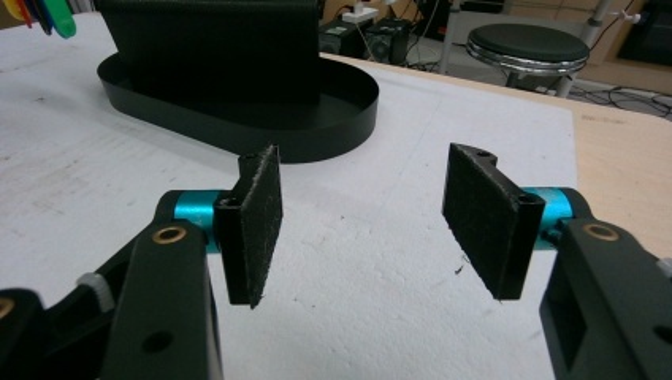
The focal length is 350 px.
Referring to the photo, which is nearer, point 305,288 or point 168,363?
point 168,363

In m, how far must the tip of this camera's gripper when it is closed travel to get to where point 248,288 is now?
0.046

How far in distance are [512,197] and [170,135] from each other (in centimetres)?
29.3

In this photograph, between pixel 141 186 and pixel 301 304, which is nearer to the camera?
pixel 301 304

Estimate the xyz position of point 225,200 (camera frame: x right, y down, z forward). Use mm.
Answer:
(-25, 3, 79)

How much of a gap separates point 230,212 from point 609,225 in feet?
0.262

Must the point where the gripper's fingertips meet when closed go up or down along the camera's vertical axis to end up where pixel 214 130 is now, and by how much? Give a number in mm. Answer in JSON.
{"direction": "up", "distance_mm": 53}

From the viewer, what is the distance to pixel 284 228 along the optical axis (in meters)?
0.215

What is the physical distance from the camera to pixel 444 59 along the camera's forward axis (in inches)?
66.70

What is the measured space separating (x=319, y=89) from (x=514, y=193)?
28.7 cm

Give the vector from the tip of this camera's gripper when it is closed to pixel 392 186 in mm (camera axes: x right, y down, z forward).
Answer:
(32, -9, 137)

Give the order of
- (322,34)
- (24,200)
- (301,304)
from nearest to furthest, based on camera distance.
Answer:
(301,304), (24,200), (322,34)

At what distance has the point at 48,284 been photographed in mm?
181

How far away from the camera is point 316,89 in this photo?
33.9 centimetres

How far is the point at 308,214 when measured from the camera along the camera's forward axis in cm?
22.6

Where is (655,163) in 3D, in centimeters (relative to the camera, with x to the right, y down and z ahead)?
(28.7, -2.3, 30.8)

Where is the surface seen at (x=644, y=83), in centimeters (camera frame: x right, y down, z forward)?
(174.2, -60.1, 193.4)

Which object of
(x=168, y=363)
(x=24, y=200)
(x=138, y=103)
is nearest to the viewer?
(x=168, y=363)

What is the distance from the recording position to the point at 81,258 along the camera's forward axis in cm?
19.4

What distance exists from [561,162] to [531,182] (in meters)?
0.047

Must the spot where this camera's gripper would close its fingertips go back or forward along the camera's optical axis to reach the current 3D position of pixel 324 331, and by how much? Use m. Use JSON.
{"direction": "forward", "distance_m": 0.051}

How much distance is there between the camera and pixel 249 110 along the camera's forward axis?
33.8 cm

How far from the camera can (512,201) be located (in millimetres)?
74

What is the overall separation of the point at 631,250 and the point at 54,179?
32.0 cm

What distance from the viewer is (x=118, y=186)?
0.800 ft

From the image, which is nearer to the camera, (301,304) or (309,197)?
(301,304)

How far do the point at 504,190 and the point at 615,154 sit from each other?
33.1 cm
